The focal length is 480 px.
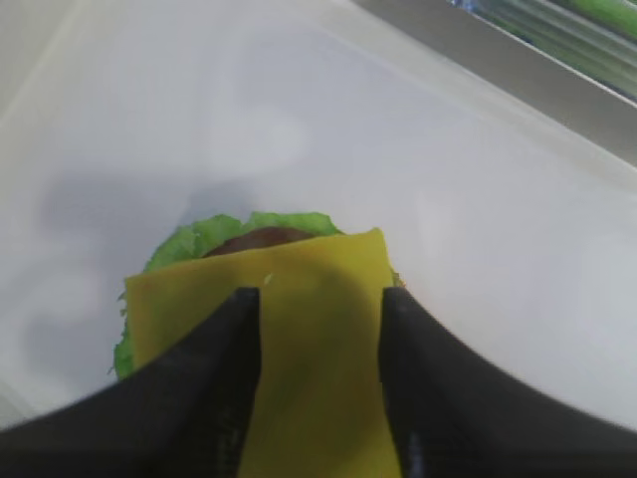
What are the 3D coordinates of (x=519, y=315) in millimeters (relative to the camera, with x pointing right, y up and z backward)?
(74, -34, -184)

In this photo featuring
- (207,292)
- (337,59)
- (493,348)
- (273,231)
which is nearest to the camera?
(207,292)

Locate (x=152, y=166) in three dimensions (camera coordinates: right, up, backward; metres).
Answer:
(-0.075, 0.026, -0.218)

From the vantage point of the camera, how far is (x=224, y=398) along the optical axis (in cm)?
8.5

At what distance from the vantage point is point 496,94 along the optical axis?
0.192m

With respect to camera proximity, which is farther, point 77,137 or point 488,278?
point 77,137

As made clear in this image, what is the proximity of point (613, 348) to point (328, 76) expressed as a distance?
0.151m

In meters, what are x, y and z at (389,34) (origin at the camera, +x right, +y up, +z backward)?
(0.028, 0.078, -0.202)

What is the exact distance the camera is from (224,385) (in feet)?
0.279

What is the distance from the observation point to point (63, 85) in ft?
0.756

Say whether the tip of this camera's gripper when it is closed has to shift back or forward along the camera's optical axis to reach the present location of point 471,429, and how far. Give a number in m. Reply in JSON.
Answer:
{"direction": "back", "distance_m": 0.064}

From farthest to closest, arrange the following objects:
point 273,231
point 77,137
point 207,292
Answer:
point 77,137 > point 273,231 > point 207,292

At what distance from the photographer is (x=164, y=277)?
0.453 ft

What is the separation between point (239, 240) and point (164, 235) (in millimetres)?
63

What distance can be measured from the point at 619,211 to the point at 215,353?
16.2 cm

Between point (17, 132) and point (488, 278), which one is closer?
point (488, 278)

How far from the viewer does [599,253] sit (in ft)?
0.591

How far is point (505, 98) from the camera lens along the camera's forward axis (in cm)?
19.1

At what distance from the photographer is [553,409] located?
0.065m

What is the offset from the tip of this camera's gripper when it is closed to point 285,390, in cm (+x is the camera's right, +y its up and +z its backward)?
(-0.9, -2.0, -1.0)

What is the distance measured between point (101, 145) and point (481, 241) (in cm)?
17.2

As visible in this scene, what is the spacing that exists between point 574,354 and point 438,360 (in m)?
0.124

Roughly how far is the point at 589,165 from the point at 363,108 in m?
0.089

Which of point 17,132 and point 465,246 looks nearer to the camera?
point 465,246

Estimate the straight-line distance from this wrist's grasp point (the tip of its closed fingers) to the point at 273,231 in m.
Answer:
0.050

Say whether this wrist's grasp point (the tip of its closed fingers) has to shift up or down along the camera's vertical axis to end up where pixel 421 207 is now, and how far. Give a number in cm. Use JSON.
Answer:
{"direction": "up", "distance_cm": 3.2}

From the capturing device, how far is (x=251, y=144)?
210 mm
